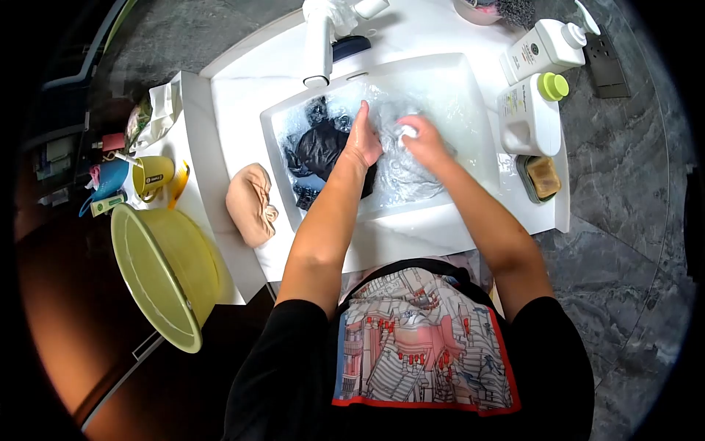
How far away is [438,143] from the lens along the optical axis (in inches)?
14.53

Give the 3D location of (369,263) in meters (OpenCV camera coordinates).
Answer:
(0.024, 0.089, 0.526)

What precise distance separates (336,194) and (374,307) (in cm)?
19.4

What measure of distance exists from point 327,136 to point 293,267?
1.013ft

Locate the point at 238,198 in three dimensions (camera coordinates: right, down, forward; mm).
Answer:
(-286, -62, 481)

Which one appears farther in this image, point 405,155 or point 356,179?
point 405,155

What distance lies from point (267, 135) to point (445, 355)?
1.845 feet

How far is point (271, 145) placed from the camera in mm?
509

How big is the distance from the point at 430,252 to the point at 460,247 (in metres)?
0.08

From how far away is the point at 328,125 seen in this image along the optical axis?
1.590ft

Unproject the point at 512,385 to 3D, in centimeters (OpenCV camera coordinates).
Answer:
(13.7, 14.2, 12.7)

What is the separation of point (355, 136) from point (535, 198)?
0.42m

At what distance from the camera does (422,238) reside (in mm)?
496

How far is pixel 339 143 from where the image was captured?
0.50 m

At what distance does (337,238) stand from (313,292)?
9.8 cm

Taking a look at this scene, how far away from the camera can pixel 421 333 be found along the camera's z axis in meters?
0.22

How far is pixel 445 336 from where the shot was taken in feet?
0.70

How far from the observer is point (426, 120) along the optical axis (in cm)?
38.5

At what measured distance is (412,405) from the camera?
0.505 feet

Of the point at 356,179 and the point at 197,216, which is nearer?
the point at 356,179
